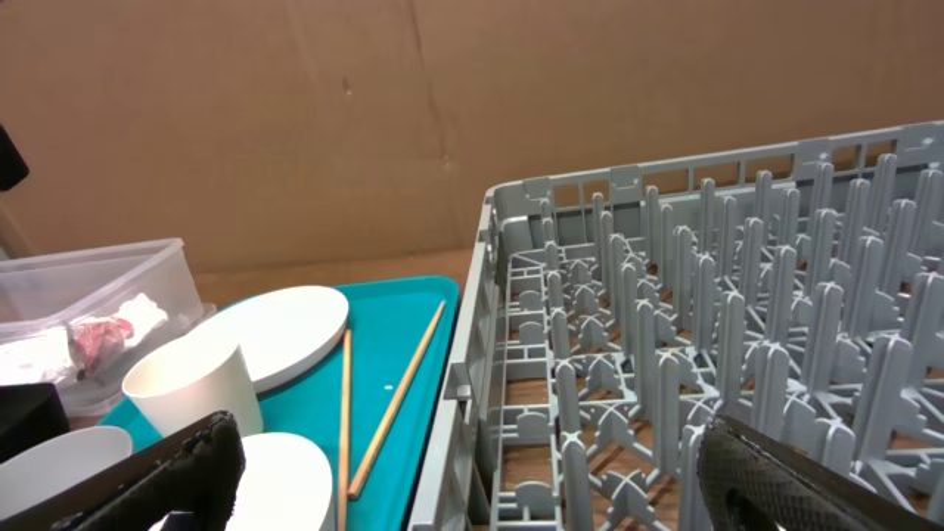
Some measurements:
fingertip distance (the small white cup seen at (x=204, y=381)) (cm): 28.7
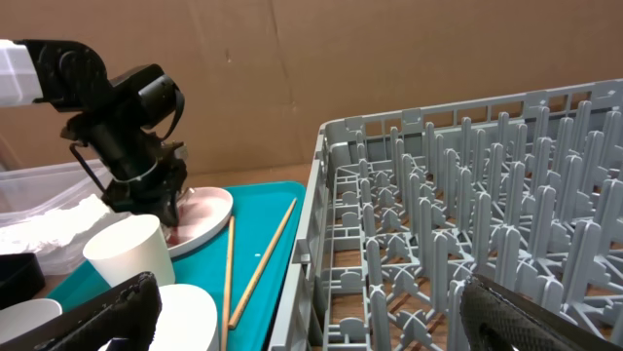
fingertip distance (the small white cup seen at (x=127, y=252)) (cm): 28.6
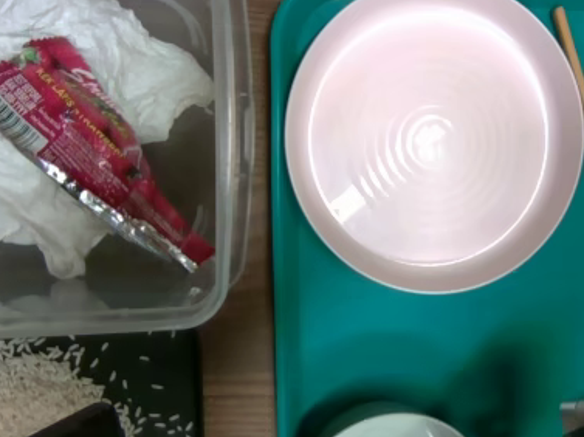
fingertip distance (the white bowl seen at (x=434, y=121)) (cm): 25.2
